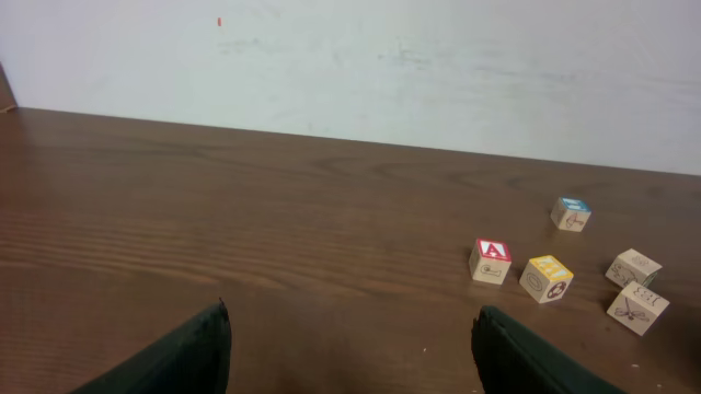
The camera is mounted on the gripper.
1. Is the gripper currently to the right of the red cube, so that it must move left? Yes or no?
no
2. What's the along-axis gap between the gripper tips and the red cube? Tell me briefly.
Approximately 8.1 inches.
